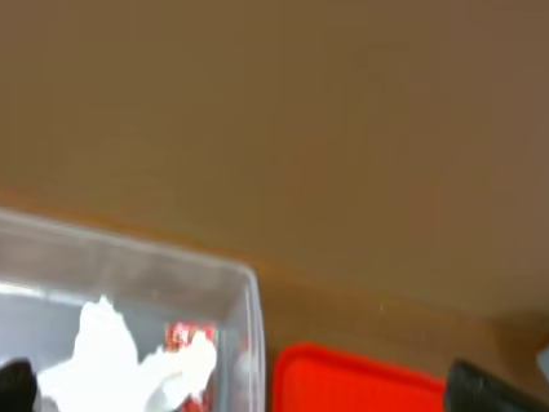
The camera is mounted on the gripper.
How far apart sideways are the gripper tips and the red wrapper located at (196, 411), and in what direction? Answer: left: 43 mm
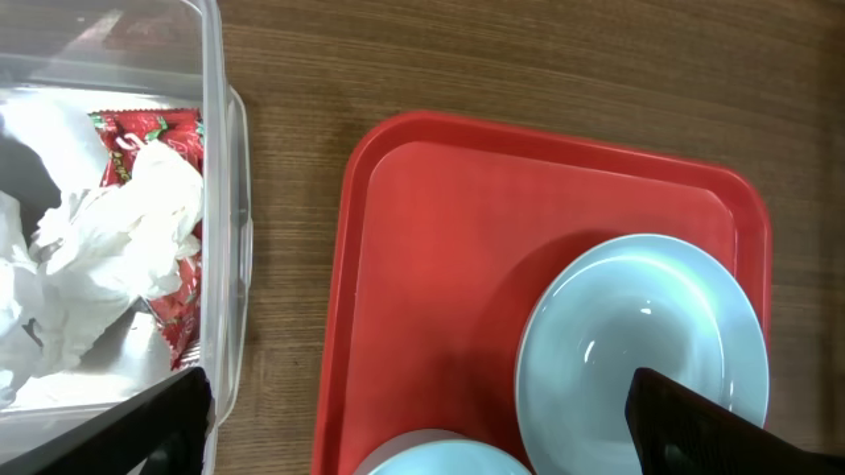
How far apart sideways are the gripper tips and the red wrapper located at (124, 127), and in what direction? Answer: left: 146 mm
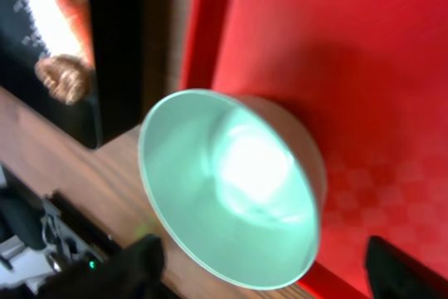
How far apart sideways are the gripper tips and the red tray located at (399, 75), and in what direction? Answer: right: 63 mm
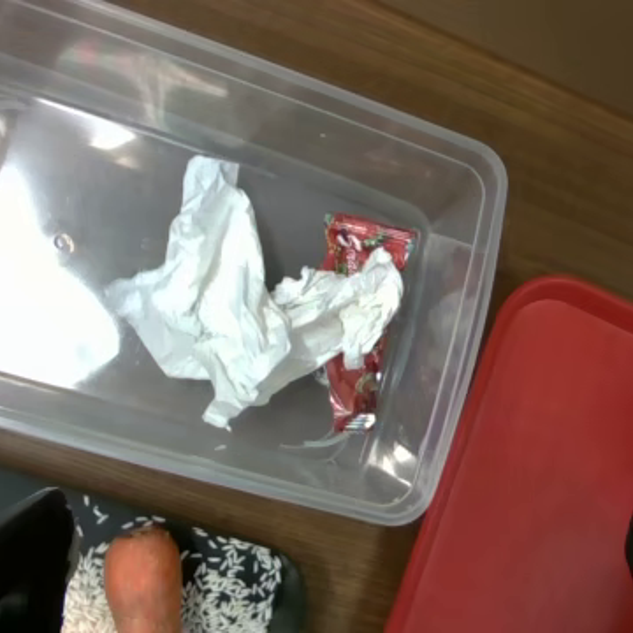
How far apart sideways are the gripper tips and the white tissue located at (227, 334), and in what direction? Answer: left: 68 mm
